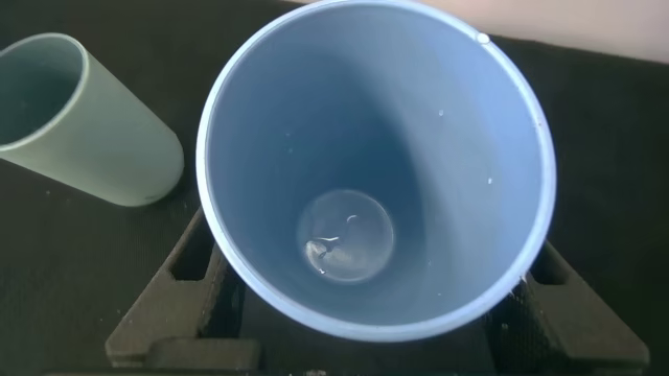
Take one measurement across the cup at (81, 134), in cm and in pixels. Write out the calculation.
Actual span ~ 6.9 cm
Edge pixels: (63, 182), (107, 71)
Span in pixels = sqrt((107 - 63)**2 + (182 - 71)**2) = 119 px
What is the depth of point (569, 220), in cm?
20.7
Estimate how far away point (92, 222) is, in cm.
25.2
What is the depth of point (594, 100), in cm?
23.5
